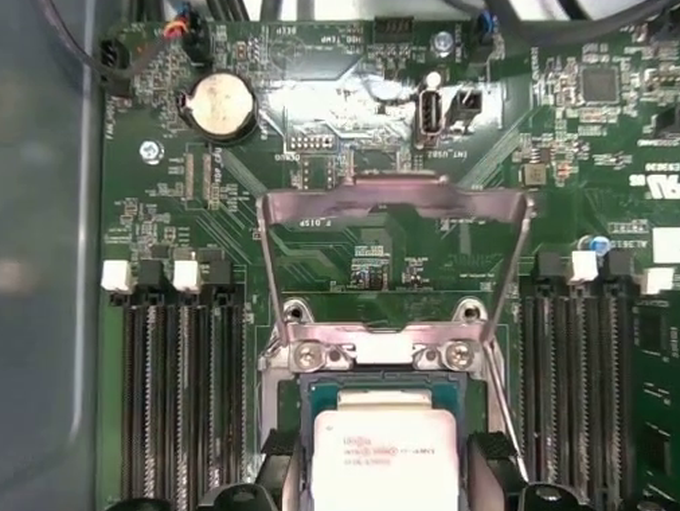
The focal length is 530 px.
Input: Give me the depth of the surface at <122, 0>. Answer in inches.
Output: 7.5 inches
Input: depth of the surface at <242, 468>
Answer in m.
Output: 0.169 meters
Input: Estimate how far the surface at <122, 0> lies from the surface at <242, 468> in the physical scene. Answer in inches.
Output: 6.5 inches
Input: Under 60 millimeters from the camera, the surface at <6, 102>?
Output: no
